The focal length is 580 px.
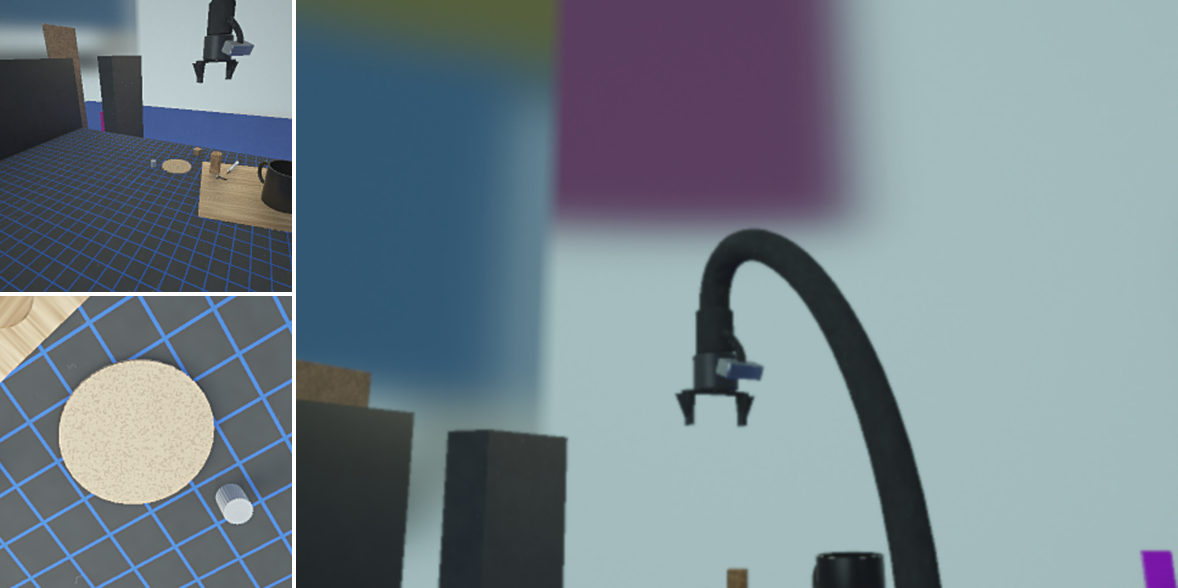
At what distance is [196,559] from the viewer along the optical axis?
0.405 m

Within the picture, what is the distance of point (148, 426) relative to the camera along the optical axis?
0.359 meters

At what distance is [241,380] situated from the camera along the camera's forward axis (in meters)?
0.360

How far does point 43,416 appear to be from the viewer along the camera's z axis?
35.1 cm

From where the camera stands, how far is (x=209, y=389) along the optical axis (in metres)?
0.359

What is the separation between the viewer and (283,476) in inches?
15.33
